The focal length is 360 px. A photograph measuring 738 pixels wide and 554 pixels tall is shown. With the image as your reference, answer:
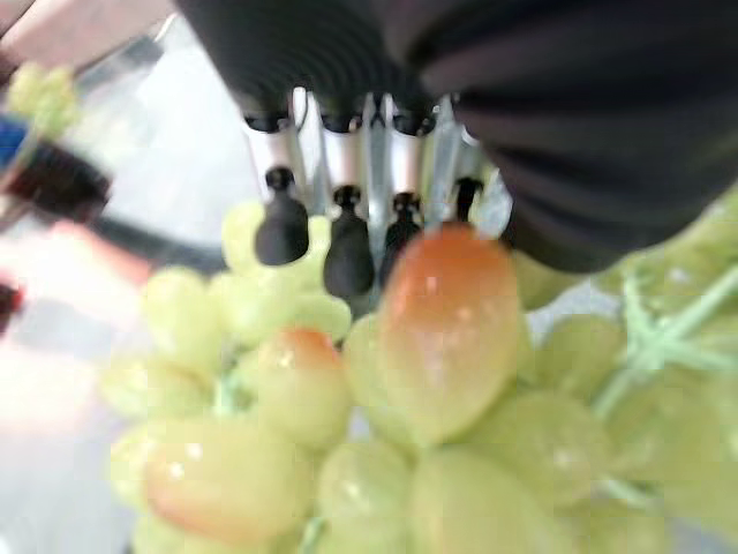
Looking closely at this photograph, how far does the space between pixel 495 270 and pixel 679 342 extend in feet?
0.16

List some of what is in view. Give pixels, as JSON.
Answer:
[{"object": "grapes", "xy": [451, 334]}]

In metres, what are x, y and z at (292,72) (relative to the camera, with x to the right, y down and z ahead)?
(-0.016, -0.043, 0.069)

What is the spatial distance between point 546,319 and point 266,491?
0.11 meters

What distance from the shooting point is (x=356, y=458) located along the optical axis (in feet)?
0.25

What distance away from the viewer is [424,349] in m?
0.07

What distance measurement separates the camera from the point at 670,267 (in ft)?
0.32

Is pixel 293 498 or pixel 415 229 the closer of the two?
pixel 293 498

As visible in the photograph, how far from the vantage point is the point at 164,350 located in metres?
0.09

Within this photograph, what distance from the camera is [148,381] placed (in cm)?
8.2

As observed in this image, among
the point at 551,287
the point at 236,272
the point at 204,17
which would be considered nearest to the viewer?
the point at 204,17

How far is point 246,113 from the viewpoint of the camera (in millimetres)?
84

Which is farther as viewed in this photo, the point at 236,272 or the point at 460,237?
the point at 236,272

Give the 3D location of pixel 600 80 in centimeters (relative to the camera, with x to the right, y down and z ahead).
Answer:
(2.6, -2.6, 4.2)

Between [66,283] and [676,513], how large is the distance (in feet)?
1.29

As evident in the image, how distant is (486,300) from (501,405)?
0.02 m

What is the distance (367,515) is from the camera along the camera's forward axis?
2.80 inches

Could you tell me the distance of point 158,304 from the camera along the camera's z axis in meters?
0.10
